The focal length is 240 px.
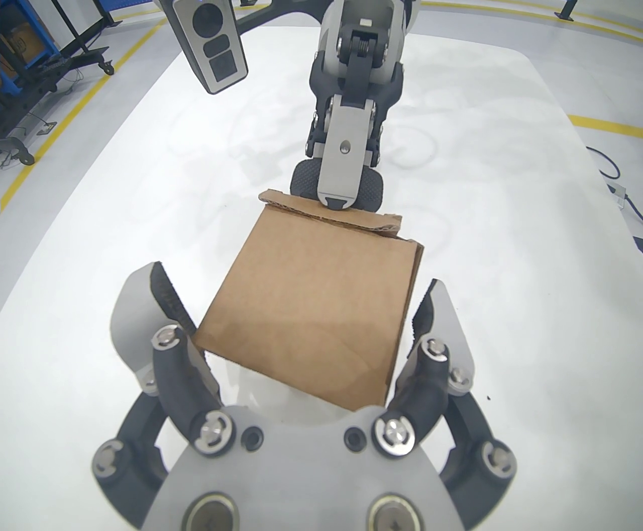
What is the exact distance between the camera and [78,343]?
18.0 centimetres

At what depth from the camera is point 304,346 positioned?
11.3cm

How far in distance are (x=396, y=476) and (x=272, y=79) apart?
0.43 meters

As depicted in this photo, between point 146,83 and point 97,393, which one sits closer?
point 97,393

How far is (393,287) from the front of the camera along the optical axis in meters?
0.12

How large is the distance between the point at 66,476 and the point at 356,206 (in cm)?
26.0

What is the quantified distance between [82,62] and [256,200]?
2631mm

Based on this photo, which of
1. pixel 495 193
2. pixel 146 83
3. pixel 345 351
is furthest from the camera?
pixel 146 83

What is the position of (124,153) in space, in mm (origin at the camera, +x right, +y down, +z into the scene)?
(-218, -139, 275)

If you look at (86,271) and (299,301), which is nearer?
(299,301)

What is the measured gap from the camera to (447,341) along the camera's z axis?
88 mm

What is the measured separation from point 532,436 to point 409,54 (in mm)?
506

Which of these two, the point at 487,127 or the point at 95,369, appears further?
the point at 487,127

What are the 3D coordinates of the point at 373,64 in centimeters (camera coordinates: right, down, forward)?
(3.3, -10.1, 11.3)

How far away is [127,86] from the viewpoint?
1584 mm

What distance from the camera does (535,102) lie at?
30.7 cm

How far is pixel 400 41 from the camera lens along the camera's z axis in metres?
0.12

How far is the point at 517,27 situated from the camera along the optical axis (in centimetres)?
169.7

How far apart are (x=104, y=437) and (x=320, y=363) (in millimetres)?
166

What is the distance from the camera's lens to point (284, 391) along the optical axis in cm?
16.3

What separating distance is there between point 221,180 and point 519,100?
41.6cm

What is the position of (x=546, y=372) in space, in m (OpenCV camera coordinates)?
(0.173, 0.074, 0.161)

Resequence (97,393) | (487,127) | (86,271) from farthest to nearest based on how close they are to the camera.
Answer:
(487,127), (86,271), (97,393)
